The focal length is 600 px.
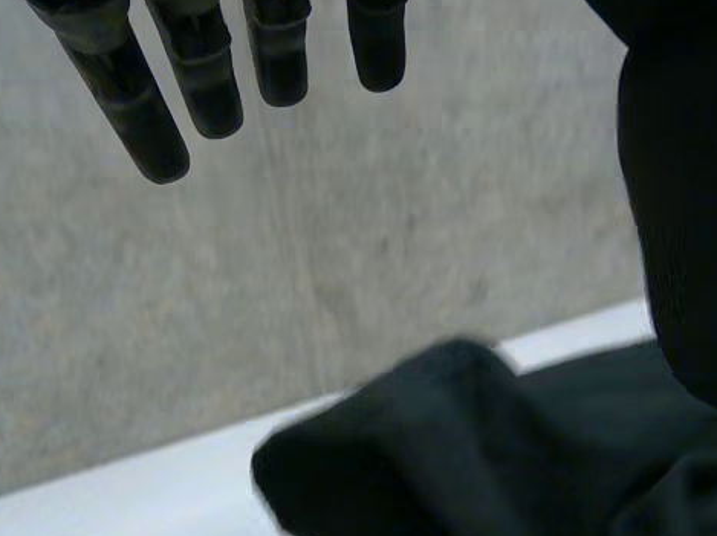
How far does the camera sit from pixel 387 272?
2.231 ft

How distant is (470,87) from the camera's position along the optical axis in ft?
2.287

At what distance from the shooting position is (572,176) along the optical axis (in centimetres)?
76.2

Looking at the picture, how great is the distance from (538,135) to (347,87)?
0.252m

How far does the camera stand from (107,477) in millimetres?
557

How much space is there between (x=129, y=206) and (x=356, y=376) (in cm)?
29.6

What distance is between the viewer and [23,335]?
55.3cm

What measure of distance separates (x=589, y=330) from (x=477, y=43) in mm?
370

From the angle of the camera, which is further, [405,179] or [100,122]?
[405,179]

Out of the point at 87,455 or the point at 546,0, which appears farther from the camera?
the point at 546,0

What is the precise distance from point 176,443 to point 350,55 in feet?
1.434

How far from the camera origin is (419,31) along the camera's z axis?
2.195 feet

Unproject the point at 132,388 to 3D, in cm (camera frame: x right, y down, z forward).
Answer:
(-21.9, 11.8, 59.0)

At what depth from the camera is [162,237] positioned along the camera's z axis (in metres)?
0.590

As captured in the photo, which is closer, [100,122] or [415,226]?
[100,122]

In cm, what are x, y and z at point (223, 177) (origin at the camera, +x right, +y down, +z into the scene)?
(-13.2, -8.8, 60.7)

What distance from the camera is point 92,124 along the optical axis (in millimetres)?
561

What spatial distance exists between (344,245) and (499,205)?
204 mm

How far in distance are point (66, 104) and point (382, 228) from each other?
325mm

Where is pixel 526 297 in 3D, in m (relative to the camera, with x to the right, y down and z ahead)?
(0.214, 0.037, 0.753)

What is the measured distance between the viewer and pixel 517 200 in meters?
0.735
